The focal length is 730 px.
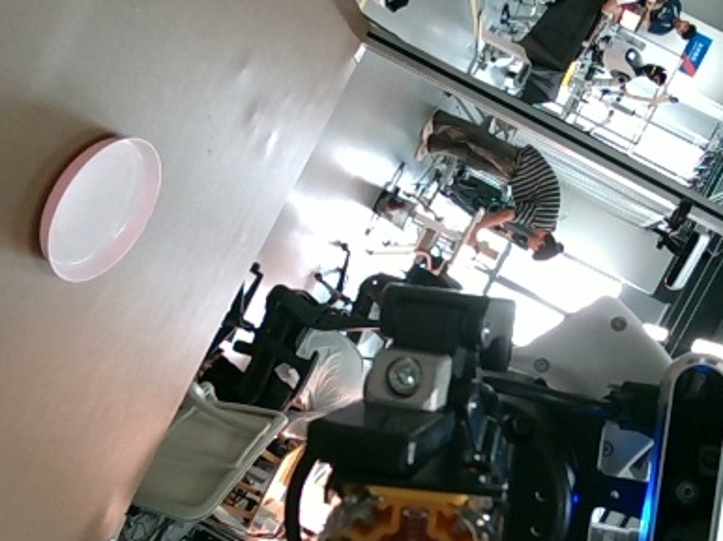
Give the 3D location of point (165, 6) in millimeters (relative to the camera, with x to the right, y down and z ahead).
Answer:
(-208, -284, 831)

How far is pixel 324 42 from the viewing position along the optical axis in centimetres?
127.8

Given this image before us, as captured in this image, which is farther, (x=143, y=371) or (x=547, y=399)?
(x=143, y=371)

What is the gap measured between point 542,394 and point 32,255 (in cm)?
70.9

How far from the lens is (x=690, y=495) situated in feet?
0.741

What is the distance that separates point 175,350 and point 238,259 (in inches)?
8.17

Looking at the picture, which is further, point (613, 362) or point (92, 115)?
point (92, 115)

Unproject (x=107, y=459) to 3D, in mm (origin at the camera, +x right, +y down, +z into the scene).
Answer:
(-434, 329, 1294)

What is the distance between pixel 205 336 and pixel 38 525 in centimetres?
43.4

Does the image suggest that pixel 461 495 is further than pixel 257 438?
No

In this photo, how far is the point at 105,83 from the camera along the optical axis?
804 millimetres

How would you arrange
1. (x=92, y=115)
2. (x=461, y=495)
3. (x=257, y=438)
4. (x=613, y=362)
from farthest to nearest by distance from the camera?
(x=257, y=438) > (x=92, y=115) > (x=613, y=362) > (x=461, y=495)

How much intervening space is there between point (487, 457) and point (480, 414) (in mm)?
19

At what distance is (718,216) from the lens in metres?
1.237

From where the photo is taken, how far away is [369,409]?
21.3 cm

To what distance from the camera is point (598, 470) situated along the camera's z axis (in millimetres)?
252

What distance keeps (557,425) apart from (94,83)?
26.51 inches

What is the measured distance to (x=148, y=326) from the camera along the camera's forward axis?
3.900 ft

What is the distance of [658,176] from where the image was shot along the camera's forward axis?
4.170 feet

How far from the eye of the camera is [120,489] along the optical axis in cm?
142.0

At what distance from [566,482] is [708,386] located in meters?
0.060

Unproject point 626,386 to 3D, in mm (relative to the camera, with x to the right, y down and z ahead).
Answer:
(99, 43, 260)

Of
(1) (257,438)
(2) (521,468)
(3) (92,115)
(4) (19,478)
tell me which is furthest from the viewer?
(1) (257,438)
